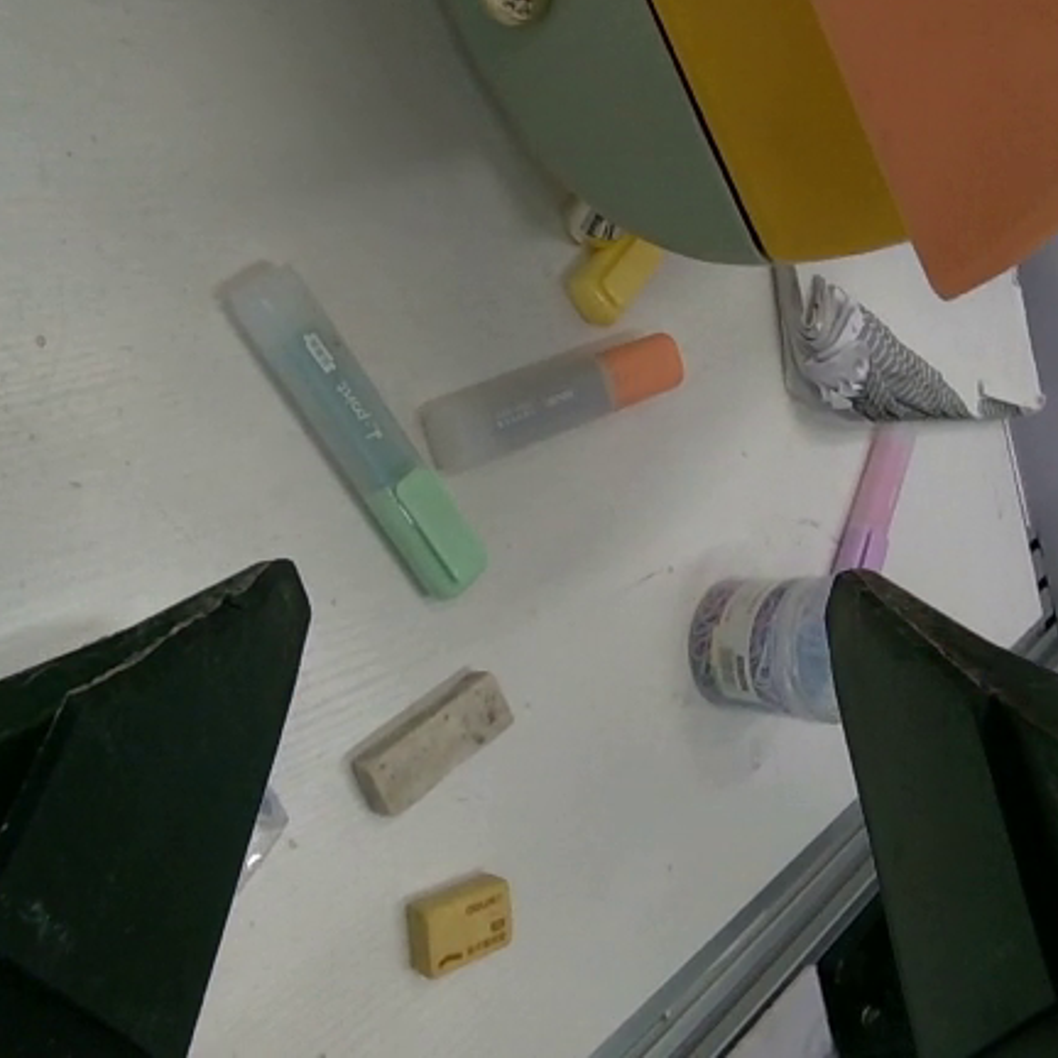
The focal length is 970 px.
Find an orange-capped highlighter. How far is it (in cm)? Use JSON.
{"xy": [569, 390], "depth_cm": 35.7}
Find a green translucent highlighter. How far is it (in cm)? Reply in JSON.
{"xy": [268, 300], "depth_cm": 28.2}
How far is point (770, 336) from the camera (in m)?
0.47
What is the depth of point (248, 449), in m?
0.28
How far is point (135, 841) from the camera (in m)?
0.10
